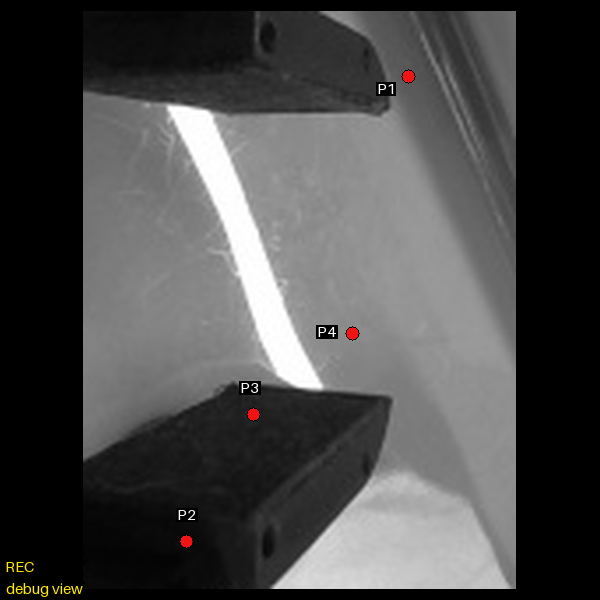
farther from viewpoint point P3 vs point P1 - Point P1
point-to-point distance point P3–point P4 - 0.068 meters
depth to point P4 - 0.163 meters
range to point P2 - 0.078 meters
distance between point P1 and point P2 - 0.108 meters
